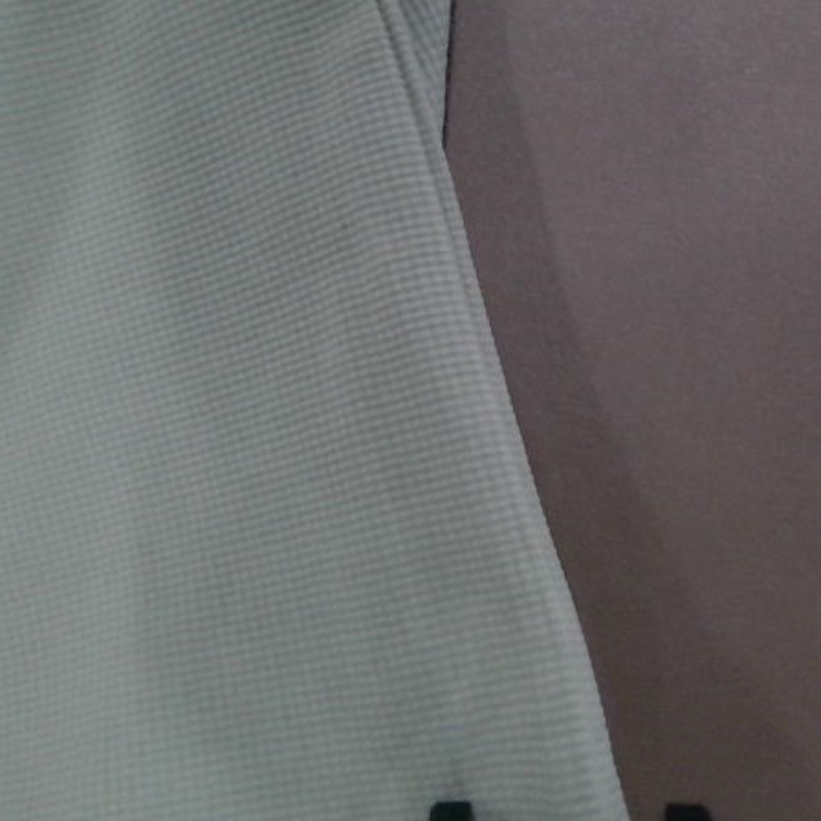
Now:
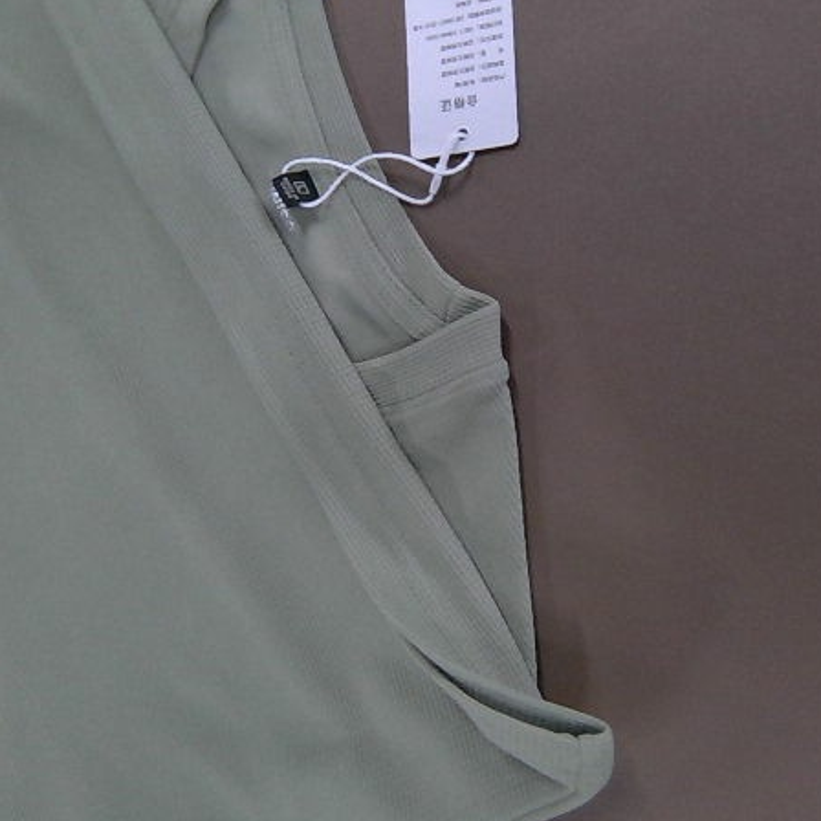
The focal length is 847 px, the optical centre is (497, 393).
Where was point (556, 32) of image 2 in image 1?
[500, 201]
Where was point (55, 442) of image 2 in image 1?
out of view
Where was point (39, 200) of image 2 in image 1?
out of view
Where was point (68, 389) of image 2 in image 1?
out of view
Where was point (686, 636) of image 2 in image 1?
out of view
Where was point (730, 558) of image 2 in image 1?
out of view
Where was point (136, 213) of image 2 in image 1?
out of view
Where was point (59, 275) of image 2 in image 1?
out of view
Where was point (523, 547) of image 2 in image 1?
out of view
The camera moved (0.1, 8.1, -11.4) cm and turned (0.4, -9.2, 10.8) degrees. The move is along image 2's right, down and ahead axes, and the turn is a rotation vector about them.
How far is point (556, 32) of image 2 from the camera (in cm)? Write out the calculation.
Same point in image 1: (500, 201)
Lens distortion: small
Without the rotation = (500, 201) rotated by (-0.4, 9.2, -10.8) degrees = (600, 195)
Disparity in y = 195 - 32 = 163 px
Pixels from centre = 195 - 393 = -198 px
Depth = (focal length · move down - pixels from centre · move ahead) / disparity = (847 · 8.1 - (-198) · (-11.4)) / 163 = (6860.7 - 2257.2) / 163 = 4603.5 / 163 = 28.2 cm
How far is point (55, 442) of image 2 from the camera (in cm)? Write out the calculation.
Same point in image 1: out of view, so can't triangulate
Depth ≈ 36.1 cm
